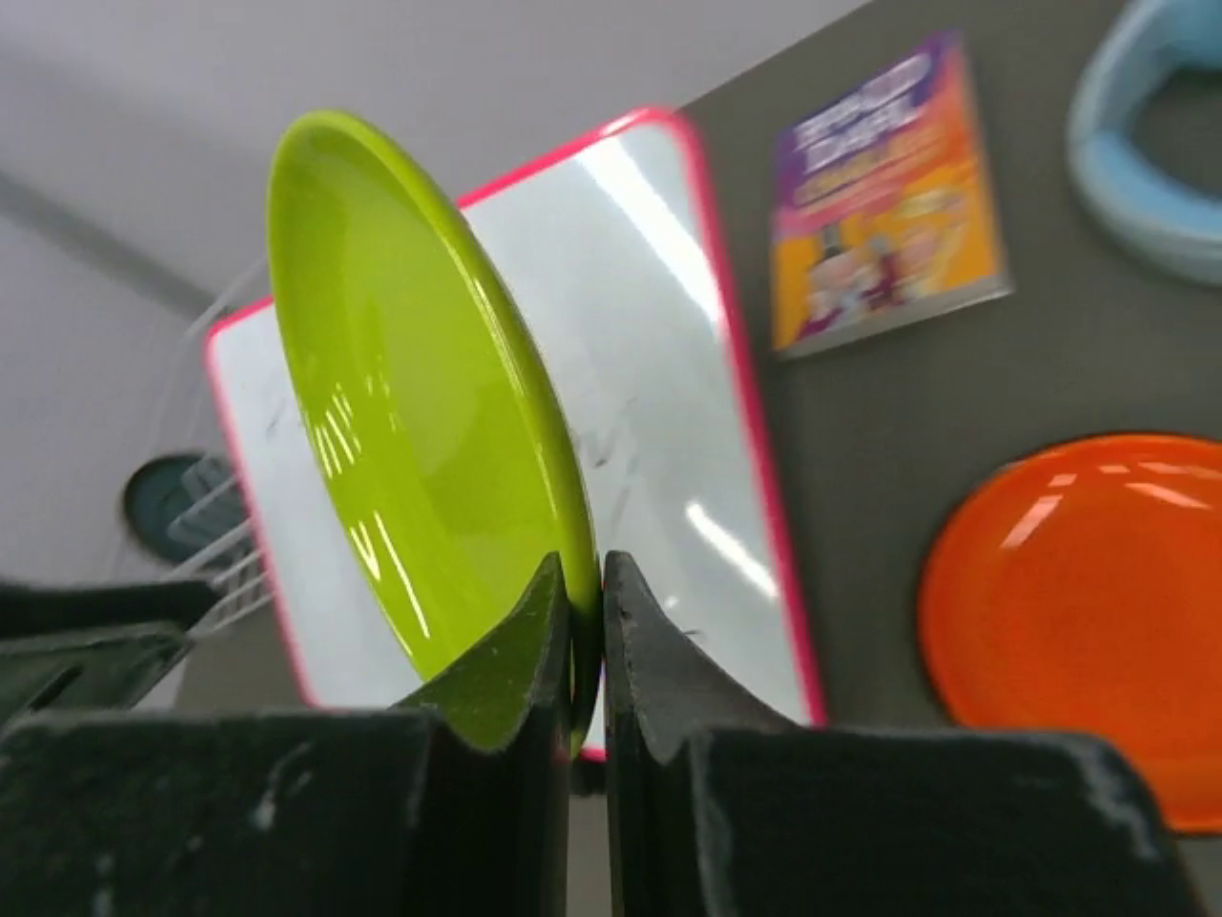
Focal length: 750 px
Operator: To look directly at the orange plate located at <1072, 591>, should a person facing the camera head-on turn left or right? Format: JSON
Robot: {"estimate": "left"}
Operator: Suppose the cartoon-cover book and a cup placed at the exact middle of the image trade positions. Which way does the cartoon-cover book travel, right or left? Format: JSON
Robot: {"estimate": "left"}
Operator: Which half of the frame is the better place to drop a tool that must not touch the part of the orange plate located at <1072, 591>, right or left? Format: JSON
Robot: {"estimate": "left"}
